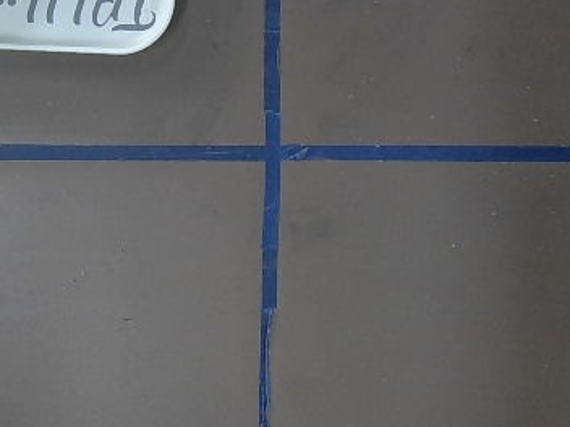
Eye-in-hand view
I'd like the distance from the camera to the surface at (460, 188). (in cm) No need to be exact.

49 cm

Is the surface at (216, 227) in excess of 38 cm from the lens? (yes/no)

Yes

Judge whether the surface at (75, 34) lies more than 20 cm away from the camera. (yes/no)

Yes

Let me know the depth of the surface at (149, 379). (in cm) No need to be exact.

49 cm

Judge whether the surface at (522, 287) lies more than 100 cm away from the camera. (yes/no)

No

